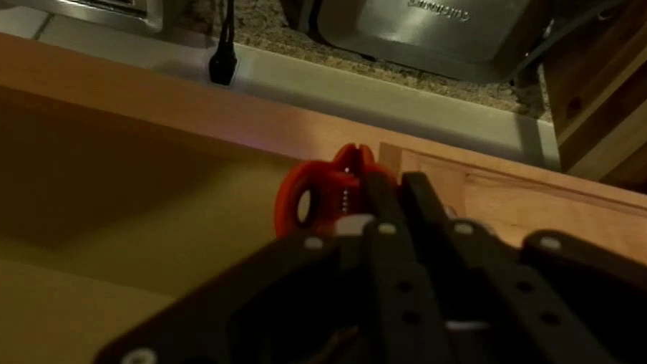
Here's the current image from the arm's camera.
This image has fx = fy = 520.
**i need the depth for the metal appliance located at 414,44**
68.6 cm

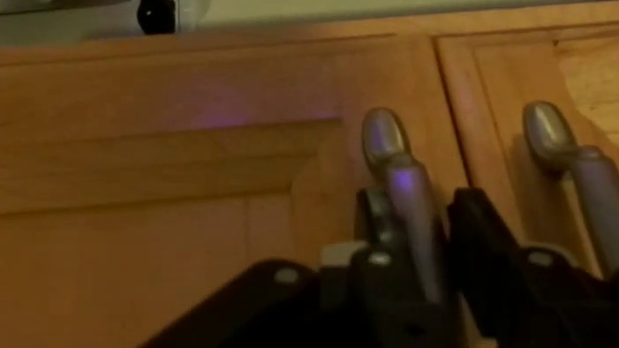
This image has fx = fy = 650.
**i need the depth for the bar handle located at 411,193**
17.8 cm

